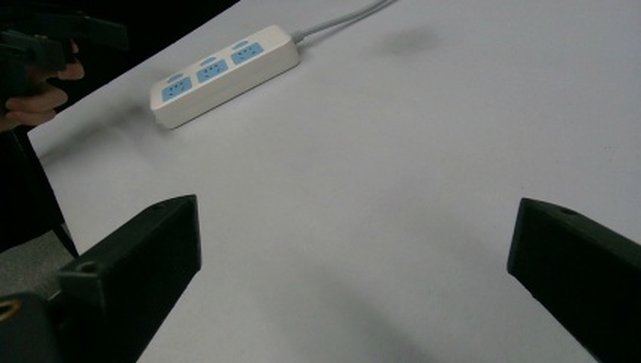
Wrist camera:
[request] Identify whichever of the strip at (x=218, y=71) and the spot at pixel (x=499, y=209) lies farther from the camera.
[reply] The strip at (x=218, y=71) is further.
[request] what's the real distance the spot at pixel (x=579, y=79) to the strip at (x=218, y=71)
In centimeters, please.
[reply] My estimate is 30.5 centimeters.
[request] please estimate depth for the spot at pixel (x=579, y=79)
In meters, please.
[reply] I'd estimate 0.215 meters.
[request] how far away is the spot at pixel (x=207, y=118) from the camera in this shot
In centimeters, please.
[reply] I'd say 34.0 centimeters.
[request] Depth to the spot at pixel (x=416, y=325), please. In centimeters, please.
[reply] Estimated at 15.5 centimeters.
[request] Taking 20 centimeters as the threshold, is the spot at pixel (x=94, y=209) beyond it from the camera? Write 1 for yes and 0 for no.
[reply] 1
